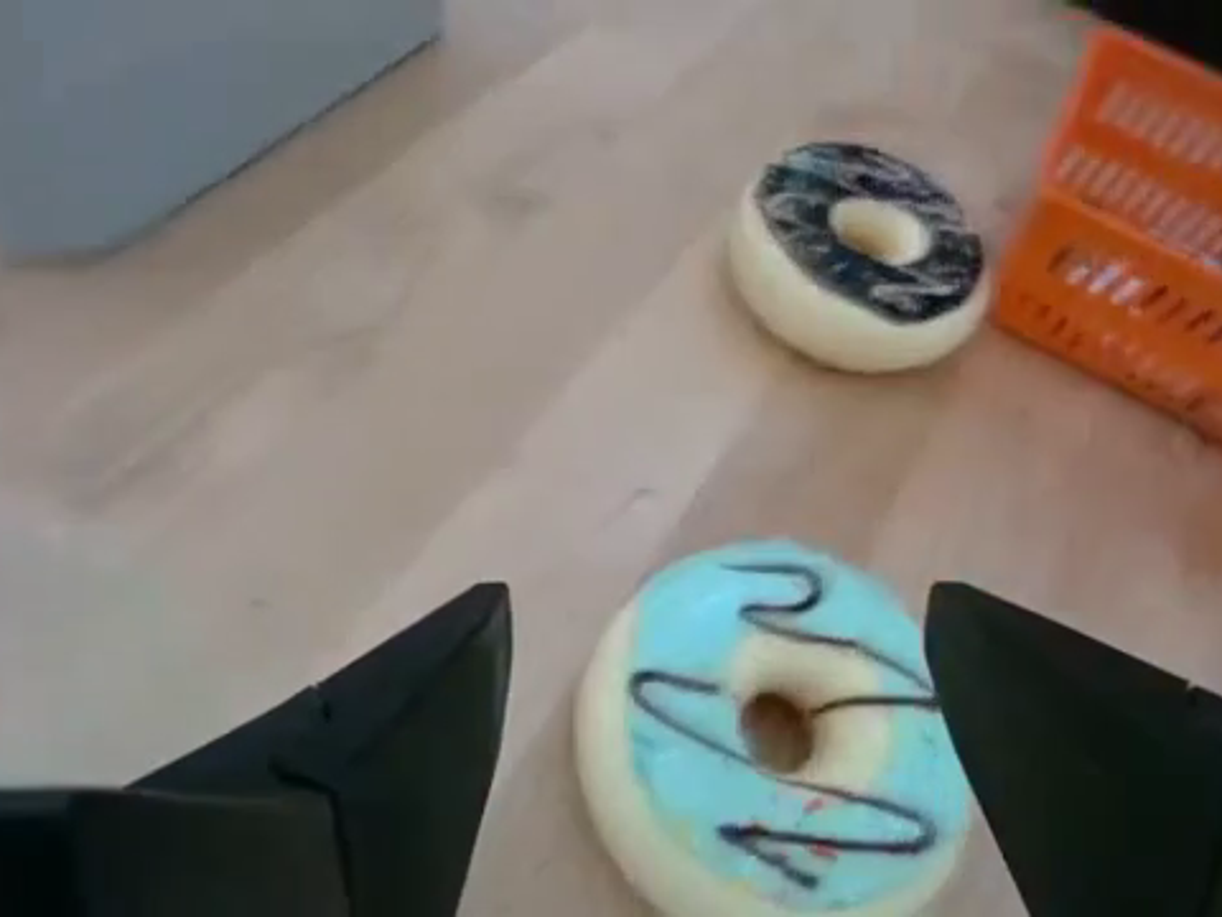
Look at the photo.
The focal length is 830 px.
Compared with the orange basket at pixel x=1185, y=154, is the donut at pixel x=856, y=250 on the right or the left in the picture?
Left.
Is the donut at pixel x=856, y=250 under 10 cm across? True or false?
True.
